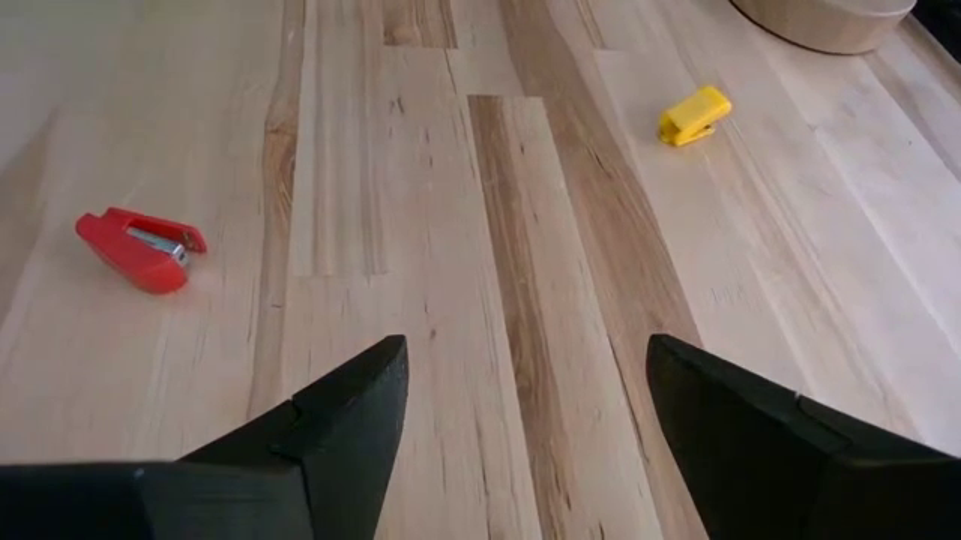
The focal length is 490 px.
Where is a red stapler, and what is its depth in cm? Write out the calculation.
Location: (141, 246)
Endpoints: (130, 281), (146, 214)
Span in the image = √((146 − 130)² + (281 − 214)²) = 69 px
Real span ≈ 2.6 cm
Distance = focal length × real span / span in the image = 490 × 2.6 / 69 = 18.5 cm
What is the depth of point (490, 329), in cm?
20.2
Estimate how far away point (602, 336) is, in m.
0.210
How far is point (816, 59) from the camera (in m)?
0.357
